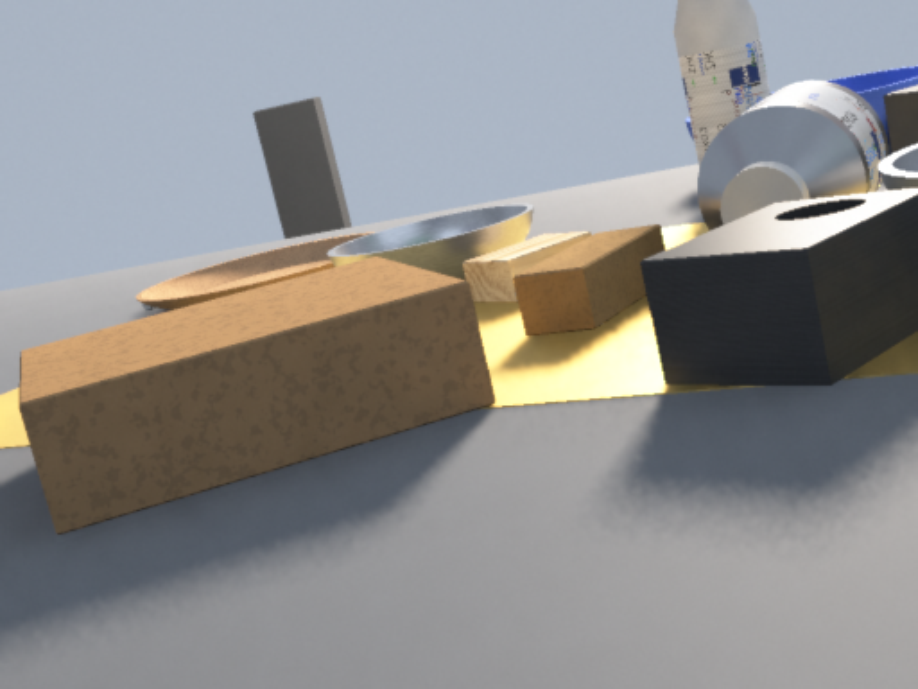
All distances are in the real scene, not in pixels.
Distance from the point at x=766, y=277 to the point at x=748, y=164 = 0.14 meters
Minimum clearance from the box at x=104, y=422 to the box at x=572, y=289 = 0.04 meters
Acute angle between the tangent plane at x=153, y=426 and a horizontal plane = 90°
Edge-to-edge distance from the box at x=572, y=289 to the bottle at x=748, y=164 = 0.02 meters
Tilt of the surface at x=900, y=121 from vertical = 0°
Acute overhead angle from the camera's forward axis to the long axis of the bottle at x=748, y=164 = 24°
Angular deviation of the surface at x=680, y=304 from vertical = 0°
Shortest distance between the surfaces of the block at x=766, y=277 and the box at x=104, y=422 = 0.06 meters
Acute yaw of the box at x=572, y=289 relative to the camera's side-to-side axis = 60°
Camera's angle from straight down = 79°
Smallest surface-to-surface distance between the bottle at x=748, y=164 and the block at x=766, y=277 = 0.03 meters
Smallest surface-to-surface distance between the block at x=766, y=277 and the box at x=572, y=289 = 0.08 meters
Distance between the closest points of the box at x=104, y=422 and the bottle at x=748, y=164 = 0.11 meters
